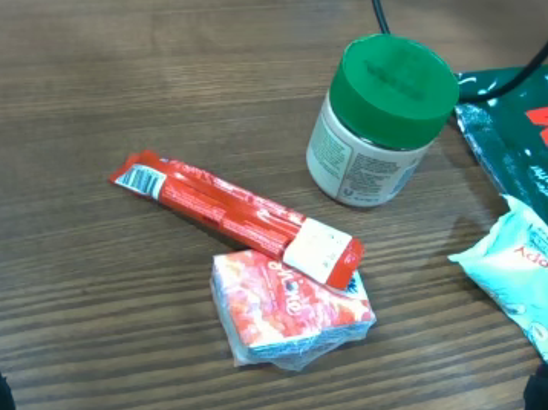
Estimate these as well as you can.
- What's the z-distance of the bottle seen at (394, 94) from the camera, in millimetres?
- 255 millimetres.
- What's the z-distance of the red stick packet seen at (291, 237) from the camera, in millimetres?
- 252 millimetres.
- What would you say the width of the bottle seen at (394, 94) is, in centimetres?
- 6.1 centimetres.
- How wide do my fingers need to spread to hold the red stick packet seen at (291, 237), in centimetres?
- 2.5 centimetres.
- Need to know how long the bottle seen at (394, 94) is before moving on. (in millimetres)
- 101 millimetres.
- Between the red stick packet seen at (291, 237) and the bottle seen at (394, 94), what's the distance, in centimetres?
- 9.1 centimetres.
